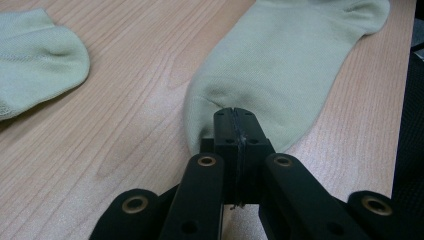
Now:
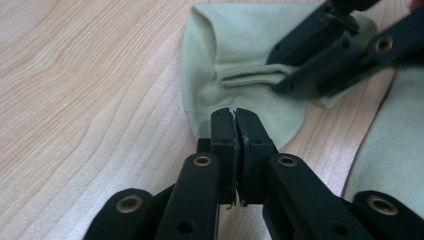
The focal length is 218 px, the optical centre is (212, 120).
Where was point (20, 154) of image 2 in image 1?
out of view
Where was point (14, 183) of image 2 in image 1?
out of view
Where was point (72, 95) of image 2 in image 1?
out of view
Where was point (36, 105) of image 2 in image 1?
out of view
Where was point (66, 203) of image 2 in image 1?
out of view
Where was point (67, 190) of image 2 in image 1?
out of view
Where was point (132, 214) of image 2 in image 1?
on the gripper
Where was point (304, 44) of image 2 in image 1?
moved
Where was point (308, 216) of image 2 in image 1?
on the gripper
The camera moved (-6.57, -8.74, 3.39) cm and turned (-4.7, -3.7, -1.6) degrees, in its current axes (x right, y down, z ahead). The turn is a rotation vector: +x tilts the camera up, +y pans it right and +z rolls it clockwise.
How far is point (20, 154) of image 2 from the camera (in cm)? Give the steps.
Match in image 1: out of view, so can't triangulate
Depth ~ 11.0 cm
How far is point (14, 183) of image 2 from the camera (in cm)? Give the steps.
Match in image 1: out of view, so can't triangulate
Depth ~ 10.4 cm
